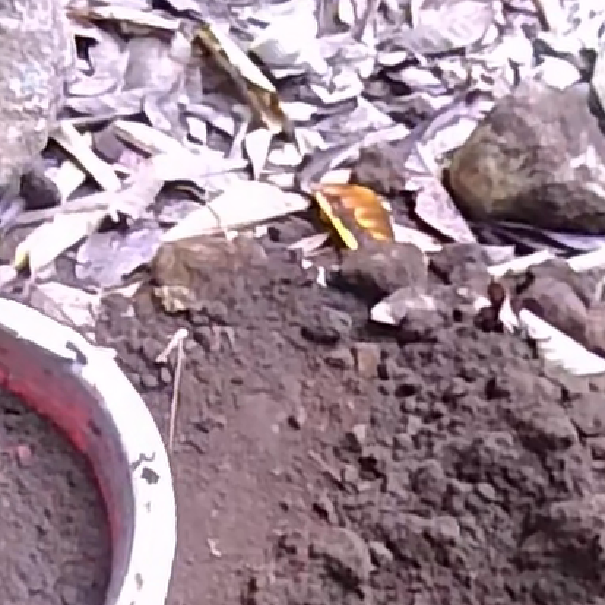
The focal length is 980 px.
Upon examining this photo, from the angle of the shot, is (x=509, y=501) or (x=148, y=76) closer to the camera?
(x=509, y=501)

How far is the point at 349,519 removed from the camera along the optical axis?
63.0 cm

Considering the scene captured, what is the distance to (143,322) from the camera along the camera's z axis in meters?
0.705

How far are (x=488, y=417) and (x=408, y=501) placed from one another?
0.076m

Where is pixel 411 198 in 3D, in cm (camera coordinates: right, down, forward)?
(8.6, -8.5, 80.6)

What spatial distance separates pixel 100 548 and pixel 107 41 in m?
0.510

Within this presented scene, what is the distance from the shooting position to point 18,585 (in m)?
0.477

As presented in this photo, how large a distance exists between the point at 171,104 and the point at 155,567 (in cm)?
48.1

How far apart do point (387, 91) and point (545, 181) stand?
0.193 m

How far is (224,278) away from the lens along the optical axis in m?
0.714

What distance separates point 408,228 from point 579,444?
268 millimetres

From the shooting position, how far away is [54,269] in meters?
0.733

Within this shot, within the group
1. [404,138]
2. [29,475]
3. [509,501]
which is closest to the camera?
[29,475]

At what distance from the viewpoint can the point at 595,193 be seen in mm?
762

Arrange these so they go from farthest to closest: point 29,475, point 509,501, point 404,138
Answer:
point 404,138
point 509,501
point 29,475

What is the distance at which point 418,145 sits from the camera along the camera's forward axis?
2.725 feet

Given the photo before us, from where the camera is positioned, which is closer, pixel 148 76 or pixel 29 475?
pixel 29 475

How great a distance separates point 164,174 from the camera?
0.791 m

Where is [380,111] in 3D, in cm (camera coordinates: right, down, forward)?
(6.6, -16.7, 86.3)

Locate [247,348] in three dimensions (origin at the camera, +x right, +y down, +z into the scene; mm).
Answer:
(-41, 33, 711)

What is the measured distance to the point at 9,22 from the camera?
0.681 meters

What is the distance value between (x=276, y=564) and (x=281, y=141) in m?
0.379
